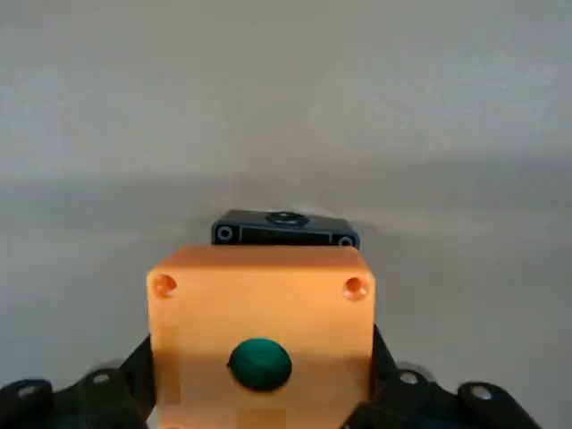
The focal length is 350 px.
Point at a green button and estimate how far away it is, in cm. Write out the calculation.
Pixel: (259, 364)
Edge pixels: (239, 343), (281, 385)
Span in the image = sqrt((281 - 239)^2 + (385 - 343)^2) = 59 px
Actual span ≈ 2.0 cm
Distance from the camera = focal length * actual span / span in the image = 350 * 2.0 / 59 = 11.9 cm
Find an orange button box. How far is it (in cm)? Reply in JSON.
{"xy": [261, 307], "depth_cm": 11.4}
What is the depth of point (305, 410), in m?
0.118
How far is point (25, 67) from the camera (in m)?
0.179
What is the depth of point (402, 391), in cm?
9.2
